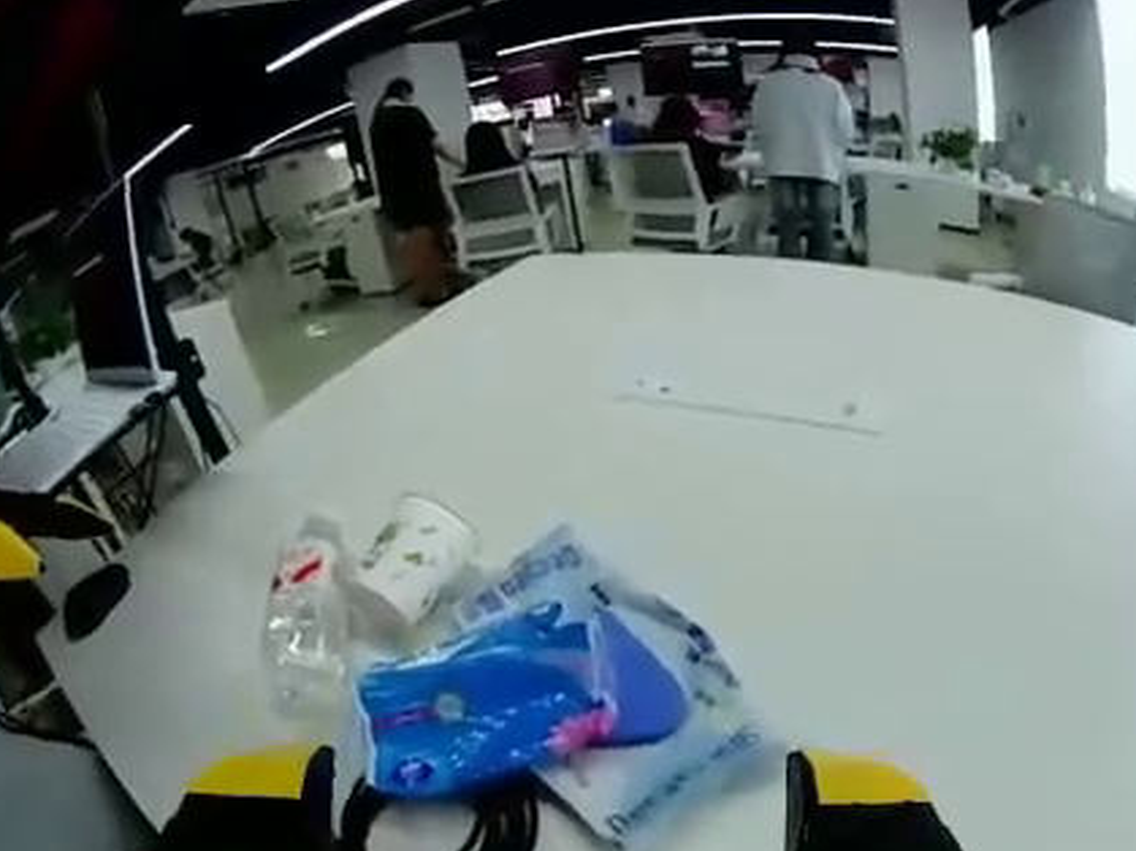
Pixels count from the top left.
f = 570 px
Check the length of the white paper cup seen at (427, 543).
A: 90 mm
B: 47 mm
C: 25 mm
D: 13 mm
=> A
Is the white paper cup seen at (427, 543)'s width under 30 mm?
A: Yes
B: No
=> B
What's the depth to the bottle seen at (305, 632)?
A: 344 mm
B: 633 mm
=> A
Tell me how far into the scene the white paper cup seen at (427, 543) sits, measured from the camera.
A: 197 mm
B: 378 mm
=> B
